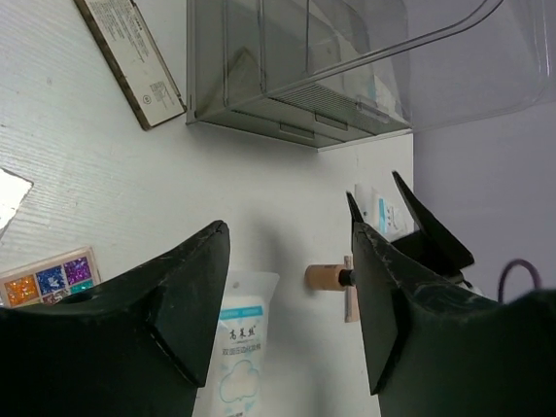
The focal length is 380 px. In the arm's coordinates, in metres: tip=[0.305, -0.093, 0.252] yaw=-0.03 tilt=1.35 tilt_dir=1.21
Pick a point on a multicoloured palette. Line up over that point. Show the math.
Multicoloured palette: pixel (51, 280)
Going straight down, the gripper lands at: (37, 261)
Error right in the picture ~ 0.010 m
Error up in the picture ~ -0.014 m
Picture right, in the arm's axes = (cos(yaw), sin(yaw)) = (cos(-0.03), sin(-0.03)) = (1.000, -0.030)
Picture up, in the arm's axes = (-sin(yaw), cos(yaw)) = (0.030, 1.000)
Move = error right * picture right + error up * picture up = 0.010 * (1.000, -0.030) + (-0.014) * (0.030, 1.000) = (0.010, -0.014) m
New position = tip + move = (0.305, -0.093) + (0.010, -0.014) = (0.315, -0.107) m
Distance to move = sqrt(0.010**2 + (-0.014)**2) = 0.017 m
Lined up already (within 0.02 m)? 0.017 < 0.02, so yes
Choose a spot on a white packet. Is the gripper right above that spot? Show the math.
White packet: pixel (229, 395)
Going straight down, the gripper lands at: (37, 261)
Error right in the picture ~ 0.174 m
Error up in the picture ~ -0.115 m
Picture right, in the arm's axes = (cos(yaw), sin(yaw)) = (cos(-0.03), sin(-0.03)) = (1.000, -0.030)
Picture up, in the arm's axes = (-sin(yaw), cos(yaw)) = (0.030, 1.000)
Move = error right * picture right + error up * picture up = 0.174 * (1.000, -0.030) + (-0.115) * (0.030, 1.000) = (0.171, -0.120) m
New position = tip + move = (0.305, -0.093) + (0.171, -0.120) = (0.476, -0.213) m
Distance to move = sqrt(0.171**2 + (-0.120)**2) = 0.209 m
Lined up (within 0.02 m)? 0.209 >= 0.02, so no
